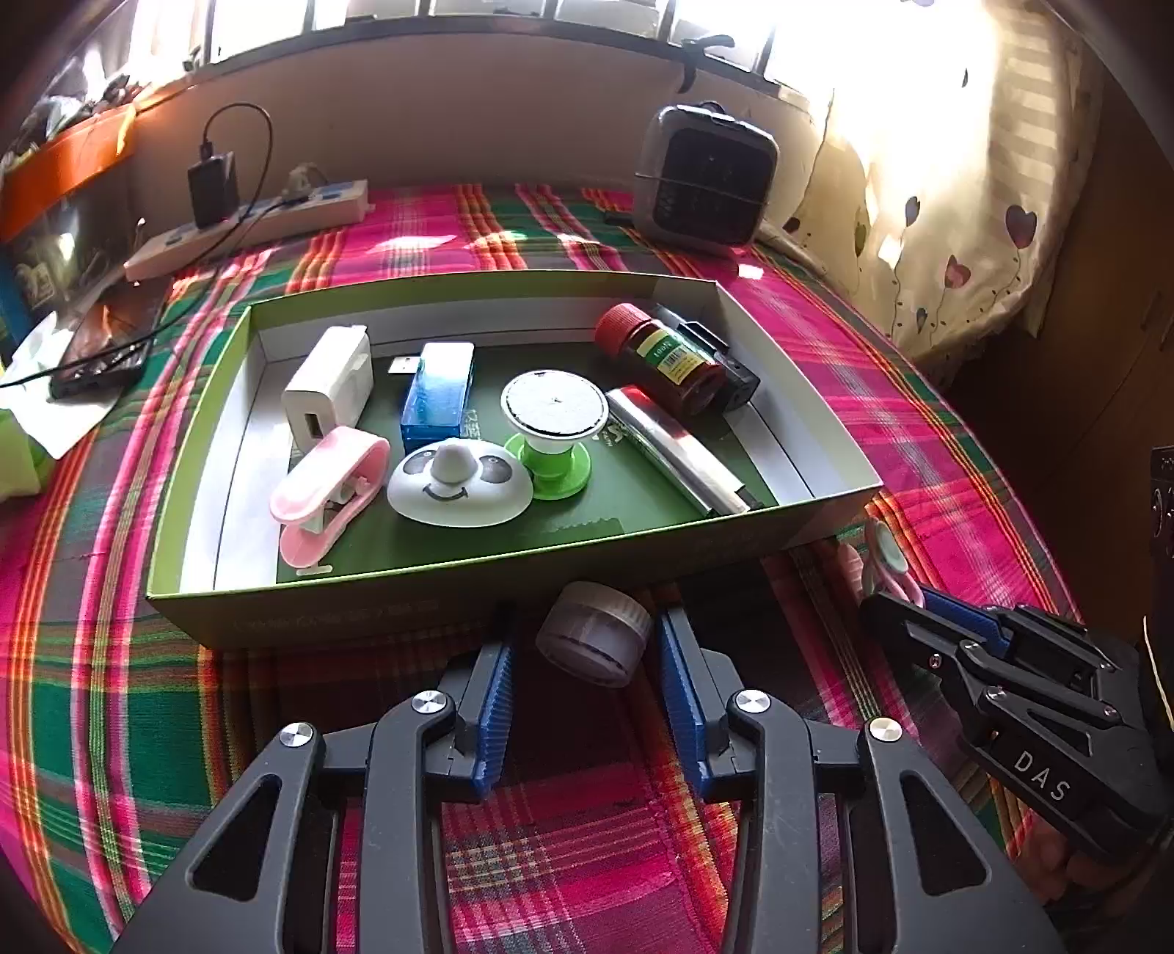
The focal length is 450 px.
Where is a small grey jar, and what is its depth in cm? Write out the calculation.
Pixel: (593, 646)
Opposite edges: (548, 612), (642, 654)
Apparent size = sqrt((642 - 548)**2 + (654 - 612)**2) = 103 px
True size ~ 2.6 cm
Depth = focal length * true size / apparent size = 450 * 2.6 / 103 = 11.4 cm
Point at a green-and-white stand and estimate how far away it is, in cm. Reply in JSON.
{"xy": [555, 434], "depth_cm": 13.3}
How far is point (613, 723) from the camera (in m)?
0.117
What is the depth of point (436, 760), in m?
0.067
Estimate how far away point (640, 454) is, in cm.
18.0
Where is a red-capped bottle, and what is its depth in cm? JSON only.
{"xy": [660, 360], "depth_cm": 17.8}
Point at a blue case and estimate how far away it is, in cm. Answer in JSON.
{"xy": [437, 396], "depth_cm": 15.7}
